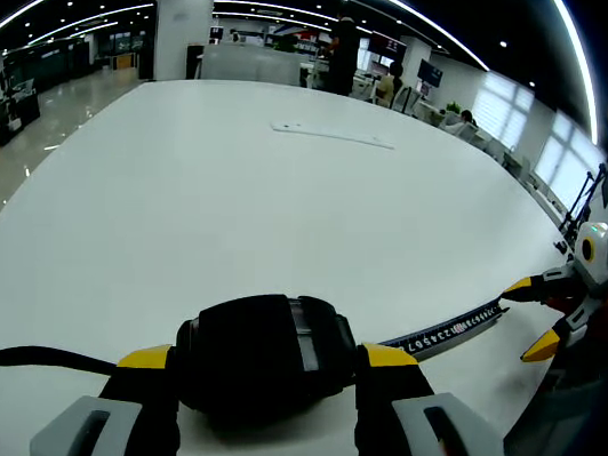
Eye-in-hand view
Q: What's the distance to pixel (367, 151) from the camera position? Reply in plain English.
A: The z-distance from the camera to pixel (367, 151) is 44.4 cm.
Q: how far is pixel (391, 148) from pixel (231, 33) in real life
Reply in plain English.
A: Taking depth into account, pixel (231, 33) and pixel (391, 148) are 554.4 cm apart.
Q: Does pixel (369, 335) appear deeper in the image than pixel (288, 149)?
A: No
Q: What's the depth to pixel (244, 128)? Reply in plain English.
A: From the lens, pixel (244, 128) is about 39.9 cm away.
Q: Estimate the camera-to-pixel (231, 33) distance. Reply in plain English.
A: Looking through the camera, pixel (231, 33) is about 385.3 cm away.
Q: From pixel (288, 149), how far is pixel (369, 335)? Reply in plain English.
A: distance from pixel (288, 149) to pixel (369, 335) is roughly 29.8 cm
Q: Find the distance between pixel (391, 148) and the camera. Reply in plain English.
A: The estimated depth of pixel (391, 148) from the camera is 50.4 cm.
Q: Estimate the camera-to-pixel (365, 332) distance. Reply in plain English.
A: Seen from the camera, pixel (365, 332) lies at a depth of 17.4 cm.
